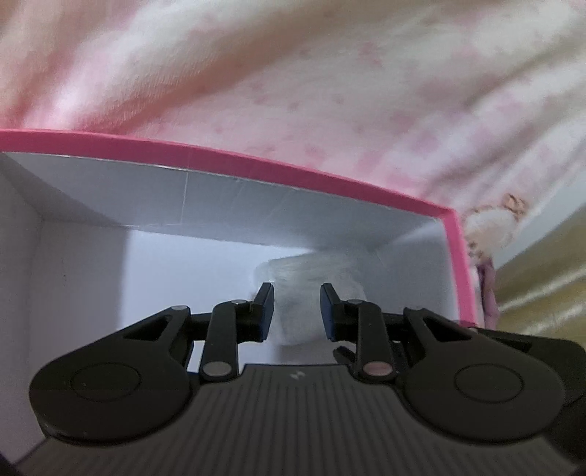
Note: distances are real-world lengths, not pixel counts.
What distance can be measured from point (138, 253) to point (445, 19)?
0.26m

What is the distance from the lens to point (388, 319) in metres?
0.09

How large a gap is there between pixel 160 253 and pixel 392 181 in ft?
0.59

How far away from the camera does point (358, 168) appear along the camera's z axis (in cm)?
18.4

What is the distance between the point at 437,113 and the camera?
0.499 feet

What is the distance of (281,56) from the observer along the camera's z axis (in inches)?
5.35

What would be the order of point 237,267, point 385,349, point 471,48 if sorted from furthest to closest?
point 237,267 > point 471,48 > point 385,349

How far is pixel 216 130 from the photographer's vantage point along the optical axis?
16.4 cm

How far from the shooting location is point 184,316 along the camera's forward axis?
0.288 ft

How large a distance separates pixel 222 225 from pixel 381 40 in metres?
0.16

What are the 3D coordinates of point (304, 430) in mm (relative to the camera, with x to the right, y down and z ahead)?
(2, 38, 42)

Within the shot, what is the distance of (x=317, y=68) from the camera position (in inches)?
5.46

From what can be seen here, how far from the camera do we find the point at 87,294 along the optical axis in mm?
154

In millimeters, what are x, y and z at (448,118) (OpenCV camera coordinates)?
(104, -77, 153)

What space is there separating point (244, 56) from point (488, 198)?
8.19 inches

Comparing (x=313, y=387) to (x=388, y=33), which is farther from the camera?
(x=388, y=33)

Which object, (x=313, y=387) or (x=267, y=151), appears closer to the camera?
(x=313, y=387)

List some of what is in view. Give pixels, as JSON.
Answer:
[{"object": "pink box", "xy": [256, 161]}]
